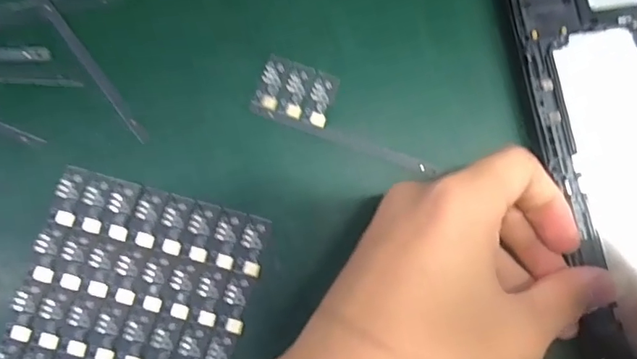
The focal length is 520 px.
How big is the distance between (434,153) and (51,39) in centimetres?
18.9

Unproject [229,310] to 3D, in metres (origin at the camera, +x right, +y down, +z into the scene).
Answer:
(-0.039, 0.057, 0.231)

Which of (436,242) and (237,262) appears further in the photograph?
(237,262)

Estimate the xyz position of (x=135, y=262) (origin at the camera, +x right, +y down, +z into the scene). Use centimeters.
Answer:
(-8.0, 3.6, 23.4)

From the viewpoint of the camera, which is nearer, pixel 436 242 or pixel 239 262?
pixel 436 242

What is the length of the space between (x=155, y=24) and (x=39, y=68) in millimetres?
56

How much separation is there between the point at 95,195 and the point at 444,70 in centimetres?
17.1

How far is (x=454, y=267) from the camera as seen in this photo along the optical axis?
17.2cm

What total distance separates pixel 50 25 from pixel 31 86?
0.03 metres

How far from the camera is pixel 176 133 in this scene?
243mm

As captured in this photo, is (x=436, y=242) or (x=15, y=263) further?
(x=15, y=263)

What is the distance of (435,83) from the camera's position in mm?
248

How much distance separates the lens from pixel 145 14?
0.26 metres

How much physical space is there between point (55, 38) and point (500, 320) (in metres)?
0.23

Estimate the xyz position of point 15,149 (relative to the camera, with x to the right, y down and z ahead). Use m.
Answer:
(-0.135, -0.014, 0.241)

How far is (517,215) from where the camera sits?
0.729 feet

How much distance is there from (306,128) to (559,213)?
0.385 feet

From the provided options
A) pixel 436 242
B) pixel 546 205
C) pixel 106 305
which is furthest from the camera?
pixel 106 305

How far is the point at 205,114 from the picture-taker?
246 mm

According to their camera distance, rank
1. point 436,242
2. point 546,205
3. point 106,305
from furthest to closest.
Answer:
point 106,305 → point 546,205 → point 436,242

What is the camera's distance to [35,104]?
244mm

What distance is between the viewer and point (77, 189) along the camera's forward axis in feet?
0.79

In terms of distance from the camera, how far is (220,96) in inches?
9.79
